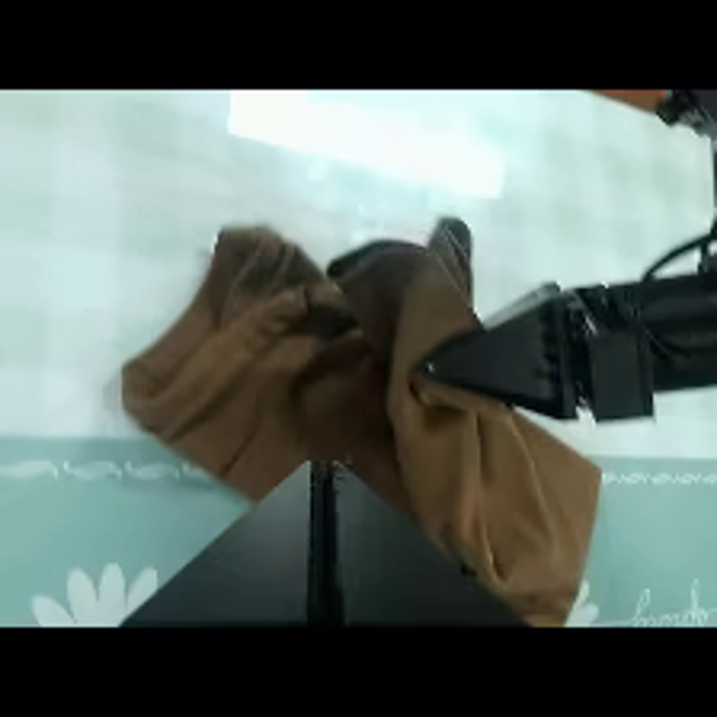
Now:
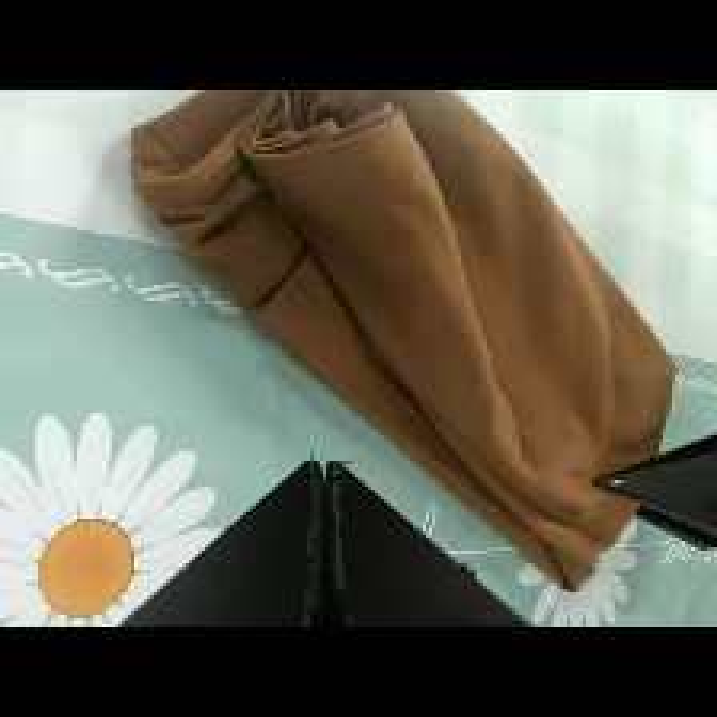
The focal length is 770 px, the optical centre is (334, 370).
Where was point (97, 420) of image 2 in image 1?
[112, 568]
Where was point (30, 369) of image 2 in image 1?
[62, 537]
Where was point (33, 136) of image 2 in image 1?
[57, 378]
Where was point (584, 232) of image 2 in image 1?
hidden
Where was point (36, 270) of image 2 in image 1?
[61, 470]
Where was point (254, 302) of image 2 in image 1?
[223, 468]
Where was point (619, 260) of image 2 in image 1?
hidden
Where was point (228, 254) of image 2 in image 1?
[200, 436]
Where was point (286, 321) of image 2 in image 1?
[249, 479]
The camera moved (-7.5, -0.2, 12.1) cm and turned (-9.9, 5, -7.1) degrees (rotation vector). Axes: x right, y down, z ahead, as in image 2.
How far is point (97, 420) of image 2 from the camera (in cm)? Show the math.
Same point in image 1: (112, 568)
Lens distortion: small
With the camera's turn undone = (112, 568) rotated by (9.9, -5, 7.1) degrees = (29, 402)
Shift in x = 29 - 97 = -68 px
Pixels from centre = 29 - 334 = -305 px
Depth = (focal length × move right - pixels from centre × move ahead) / shift = (770 × (-7.5) - (-305) × 12.1) / (-68) = (-5775 - (-3690.5)) / (-68) = -2084.5 / (-68) = 30.7 cm
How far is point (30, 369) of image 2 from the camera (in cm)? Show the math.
Same point in image 1: (62, 537)
Lens distortion: small
With the camera's turn undone = (62, 537) rotated by (9.9, -5, 7.1) degrees = (-21, 366)
Shift in x = -21 - 30 = -51 px
Pixels from centre = -21 - 334 = -355 px
Depth = (focal length × move right - pixels from centre × move ahead) / shift = (770 × (-7.5) - (-355) × 12.1) / (-51) = (-5775 - (-4295.5)) / (-51) = -1479.5 / (-51) = 29.0 cm
